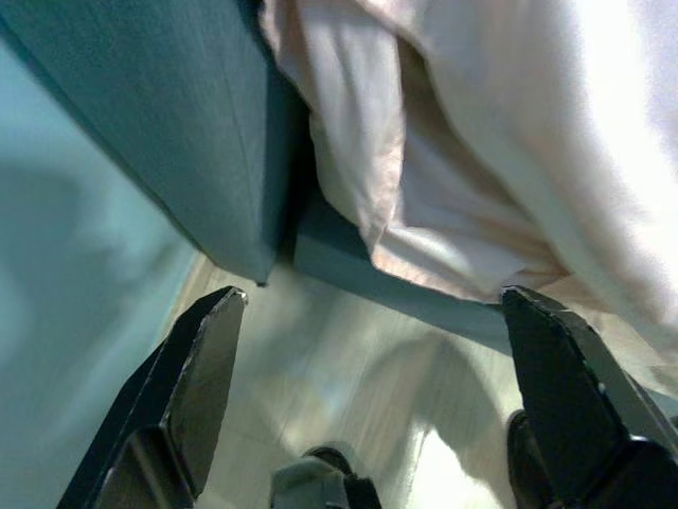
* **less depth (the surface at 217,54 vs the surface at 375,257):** The surface at 217,54
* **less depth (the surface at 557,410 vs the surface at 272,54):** The surface at 557,410
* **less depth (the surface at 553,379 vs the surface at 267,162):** The surface at 553,379
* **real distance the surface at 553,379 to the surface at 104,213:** 31.5 cm
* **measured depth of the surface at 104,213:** 31.1 cm
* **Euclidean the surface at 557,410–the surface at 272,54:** 18.2 cm
